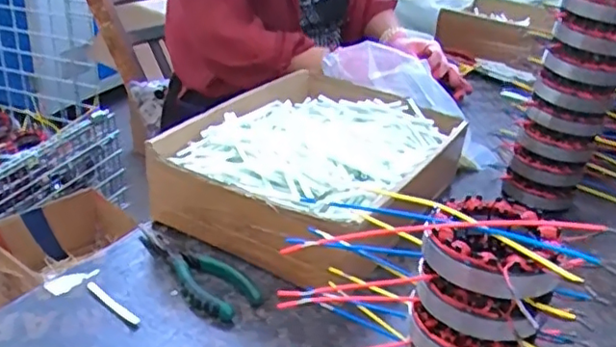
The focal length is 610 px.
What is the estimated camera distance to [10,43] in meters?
1.410

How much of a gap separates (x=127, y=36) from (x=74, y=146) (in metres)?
0.277

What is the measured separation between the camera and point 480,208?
1.376ft

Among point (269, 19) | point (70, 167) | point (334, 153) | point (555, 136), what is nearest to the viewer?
point (334, 153)

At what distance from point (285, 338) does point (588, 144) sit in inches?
16.57

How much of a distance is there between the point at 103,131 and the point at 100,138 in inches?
0.63

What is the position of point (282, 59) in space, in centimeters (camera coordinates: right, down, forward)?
(-3.9, -17.4, 93.2)

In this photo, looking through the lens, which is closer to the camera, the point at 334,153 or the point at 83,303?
the point at 83,303

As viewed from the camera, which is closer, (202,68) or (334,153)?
(334,153)

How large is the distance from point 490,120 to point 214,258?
603 mm

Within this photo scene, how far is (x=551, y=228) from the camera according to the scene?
1.298 feet

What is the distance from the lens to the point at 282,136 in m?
0.646

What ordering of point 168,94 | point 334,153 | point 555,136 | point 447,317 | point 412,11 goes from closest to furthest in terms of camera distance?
point 447,317 → point 334,153 → point 555,136 → point 168,94 → point 412,11

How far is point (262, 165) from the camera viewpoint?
588mm

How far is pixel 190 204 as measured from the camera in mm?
590

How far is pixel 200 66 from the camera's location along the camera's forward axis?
3.428 feet

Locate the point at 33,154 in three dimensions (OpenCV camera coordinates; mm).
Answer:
(-537, -37, 1190)

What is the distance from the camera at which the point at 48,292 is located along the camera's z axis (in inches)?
21.10

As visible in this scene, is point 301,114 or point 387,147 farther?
point 301,114

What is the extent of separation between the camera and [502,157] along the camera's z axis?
0.786 m

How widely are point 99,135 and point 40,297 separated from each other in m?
0.856

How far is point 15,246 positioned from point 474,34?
3.203 ft

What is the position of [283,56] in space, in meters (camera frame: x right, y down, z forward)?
(-0.037, -0.178, 0.928)
